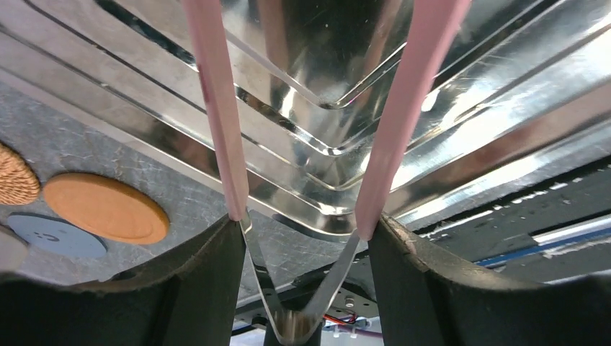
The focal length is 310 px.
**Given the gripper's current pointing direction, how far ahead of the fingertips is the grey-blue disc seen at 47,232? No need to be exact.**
Estimated 6 centimeters.

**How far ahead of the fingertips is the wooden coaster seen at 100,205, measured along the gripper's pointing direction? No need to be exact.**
5 centimeters from the fingertips.

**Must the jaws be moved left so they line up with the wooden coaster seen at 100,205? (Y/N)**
Y

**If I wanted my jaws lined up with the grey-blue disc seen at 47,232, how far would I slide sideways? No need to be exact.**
About 24 centimeters left.

